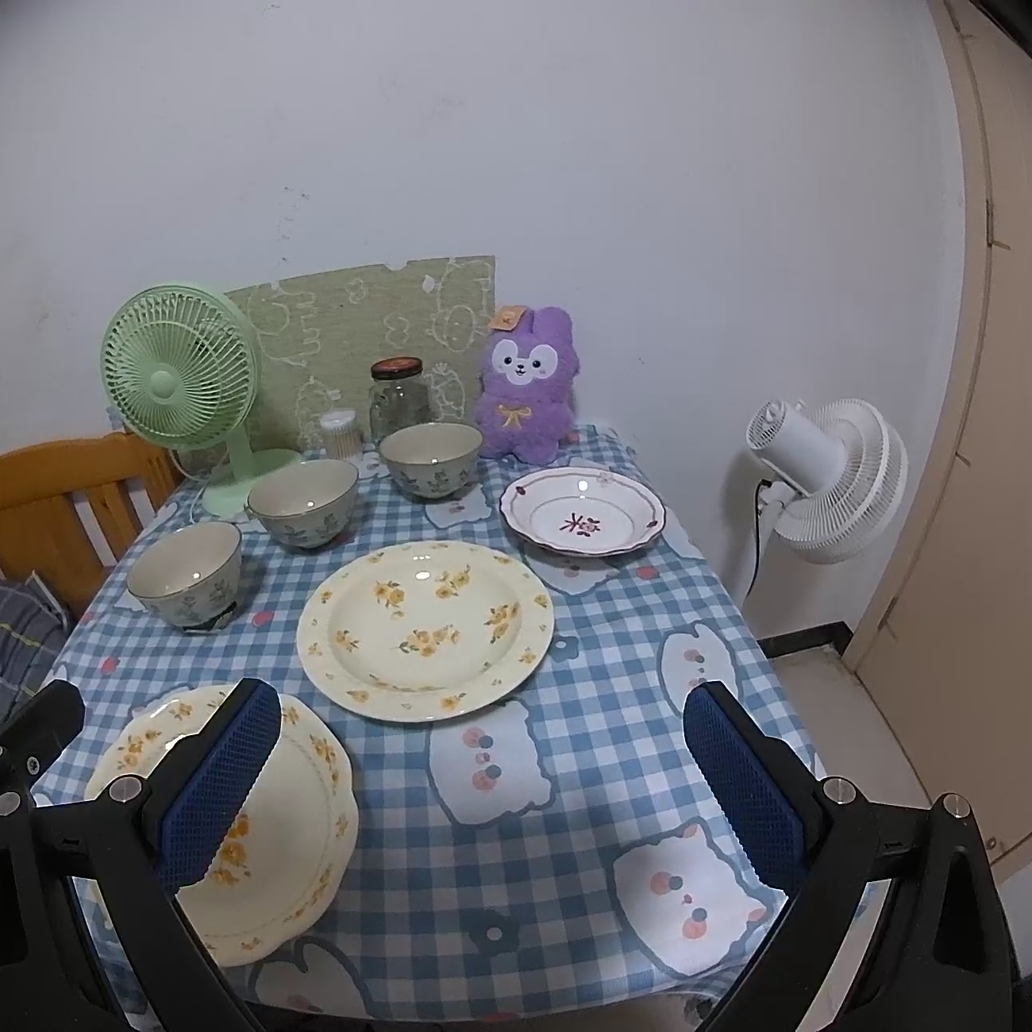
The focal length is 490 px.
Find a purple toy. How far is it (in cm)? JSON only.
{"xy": [530, 363], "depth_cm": 61.5}
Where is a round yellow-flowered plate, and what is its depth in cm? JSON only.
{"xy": [420, 629], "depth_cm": 40.9}
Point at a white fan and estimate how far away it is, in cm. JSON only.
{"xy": [839, 460], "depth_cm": 60.0}
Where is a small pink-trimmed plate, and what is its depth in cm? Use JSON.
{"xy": [574, 510], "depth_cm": 54.7}
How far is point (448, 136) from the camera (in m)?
0.494
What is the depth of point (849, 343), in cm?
68.8
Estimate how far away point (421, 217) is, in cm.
56.4
